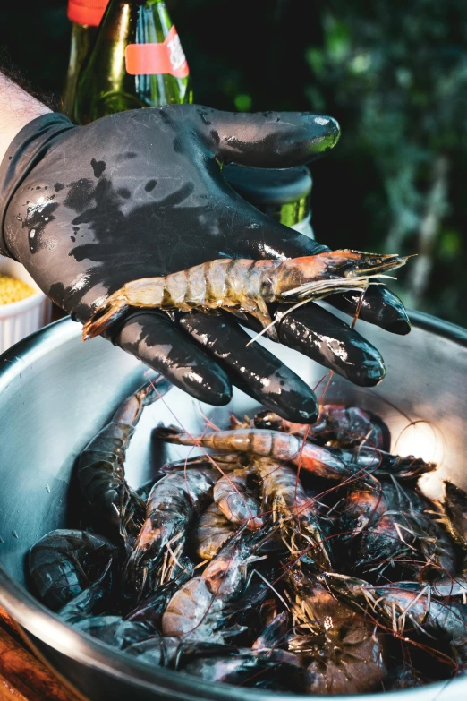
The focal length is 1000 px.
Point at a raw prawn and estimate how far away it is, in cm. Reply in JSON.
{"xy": [246, 285], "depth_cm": 48.9}
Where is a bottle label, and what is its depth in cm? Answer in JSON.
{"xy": [157, 57], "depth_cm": 65.7}
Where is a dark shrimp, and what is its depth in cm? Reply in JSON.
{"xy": [302, 453], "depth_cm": 55.3}
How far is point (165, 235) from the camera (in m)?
0.51
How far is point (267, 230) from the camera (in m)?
0.51
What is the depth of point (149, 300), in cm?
47.0
